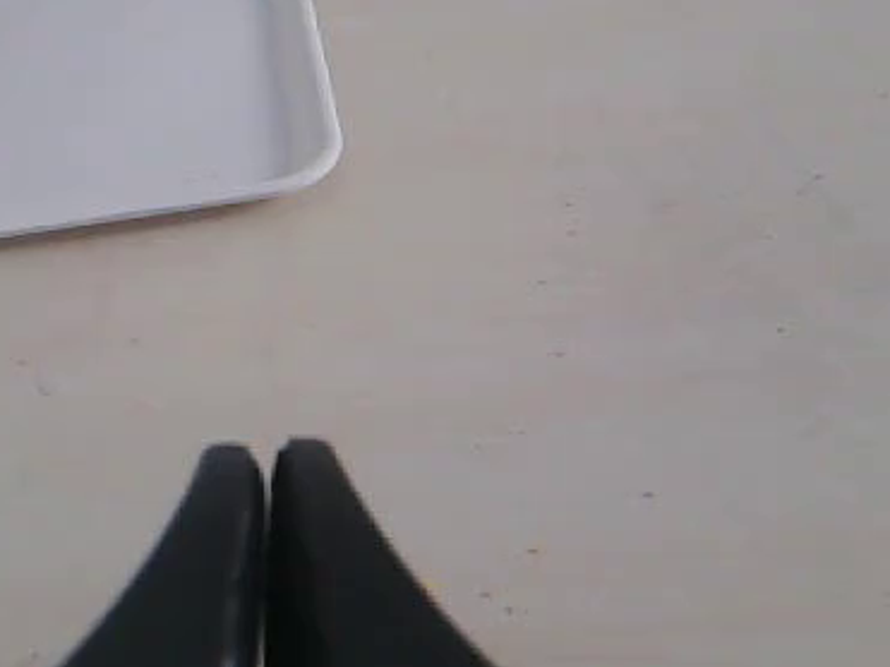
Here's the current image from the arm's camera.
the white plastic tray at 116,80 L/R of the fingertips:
Left.
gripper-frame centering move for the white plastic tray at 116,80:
67 mm left / 61 mm down.
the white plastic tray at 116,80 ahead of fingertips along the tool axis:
429 mm.
